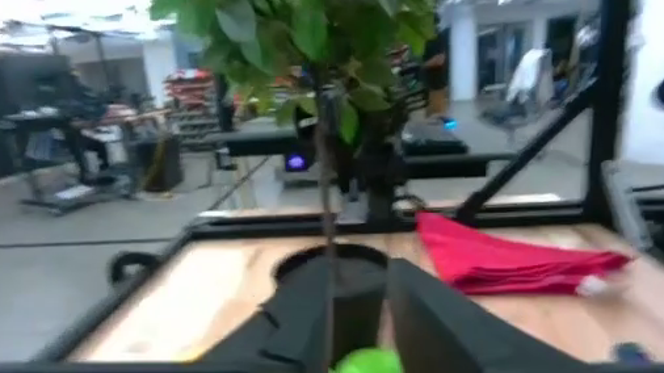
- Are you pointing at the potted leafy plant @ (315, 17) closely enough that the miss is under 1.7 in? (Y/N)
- N.
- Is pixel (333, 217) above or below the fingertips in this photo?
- In the photo, pixel (333, 217) is above the fingertips.
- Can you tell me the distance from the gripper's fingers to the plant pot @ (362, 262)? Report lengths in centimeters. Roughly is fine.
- It measures 39 cm.
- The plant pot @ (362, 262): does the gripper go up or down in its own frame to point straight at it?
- It's down.
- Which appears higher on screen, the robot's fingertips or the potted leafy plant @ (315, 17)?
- In the photo, the potted leafy plant @ (315, 17) appears higher than the robot's fingertips.
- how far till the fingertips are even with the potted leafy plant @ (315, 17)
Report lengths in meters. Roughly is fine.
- About 0.23 m, forward only.
